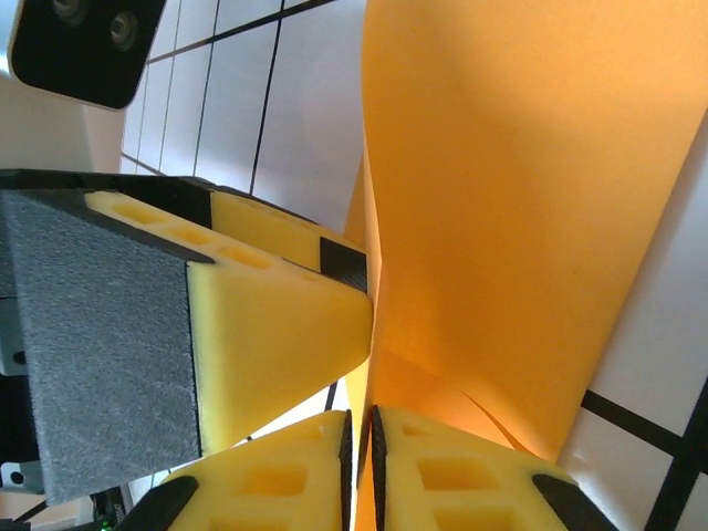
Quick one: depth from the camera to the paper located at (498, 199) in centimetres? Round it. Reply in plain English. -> Somewhere near 11 cm.
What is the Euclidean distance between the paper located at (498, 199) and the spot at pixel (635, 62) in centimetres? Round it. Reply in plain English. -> Approximately 4 cm.
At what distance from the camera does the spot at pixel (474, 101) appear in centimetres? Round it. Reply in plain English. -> Maybe 11 cm.
